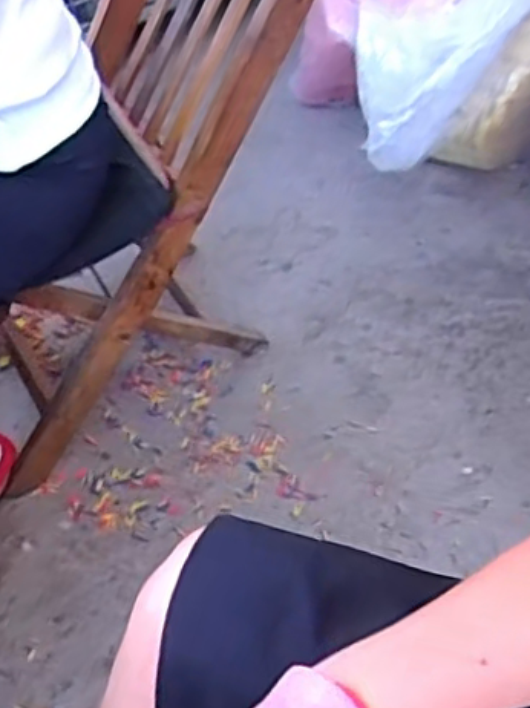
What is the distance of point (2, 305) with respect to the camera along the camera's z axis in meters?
0.964

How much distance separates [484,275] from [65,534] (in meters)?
0.754

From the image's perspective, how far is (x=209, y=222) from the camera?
4.851 feet

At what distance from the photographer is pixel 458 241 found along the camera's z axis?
1.430 m

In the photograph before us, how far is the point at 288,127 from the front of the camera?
1.588m

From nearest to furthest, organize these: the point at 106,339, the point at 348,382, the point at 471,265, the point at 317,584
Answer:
1. the point at 317,584
2. the point at 106,339
3. the point at 348,382
4. the point at 471,265

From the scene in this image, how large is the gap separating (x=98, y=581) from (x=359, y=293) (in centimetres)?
59.0

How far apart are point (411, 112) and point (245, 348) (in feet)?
1.533

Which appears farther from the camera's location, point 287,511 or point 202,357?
point 202,357

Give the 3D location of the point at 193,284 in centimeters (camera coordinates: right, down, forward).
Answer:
(-11.3, -11.2, 140.1)

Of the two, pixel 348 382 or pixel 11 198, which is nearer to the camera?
pixel 11 198

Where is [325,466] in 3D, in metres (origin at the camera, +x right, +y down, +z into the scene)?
(0.084, 0.154, 1.185)

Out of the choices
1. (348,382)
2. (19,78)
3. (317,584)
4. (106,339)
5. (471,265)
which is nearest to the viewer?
(317,584)

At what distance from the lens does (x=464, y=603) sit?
0.420 meters

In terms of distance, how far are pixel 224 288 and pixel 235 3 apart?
485 millimetres

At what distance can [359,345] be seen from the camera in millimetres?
1314

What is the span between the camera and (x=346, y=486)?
1159 mm

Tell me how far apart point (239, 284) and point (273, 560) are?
927 mm

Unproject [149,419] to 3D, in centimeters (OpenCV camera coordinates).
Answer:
(-16.6, 9.4, 125.9)

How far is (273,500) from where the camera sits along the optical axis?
1162mm

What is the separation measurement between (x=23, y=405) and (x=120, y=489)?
19.8 centimetres

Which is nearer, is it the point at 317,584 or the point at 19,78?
the point at 317,584

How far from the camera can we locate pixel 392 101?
1386mm
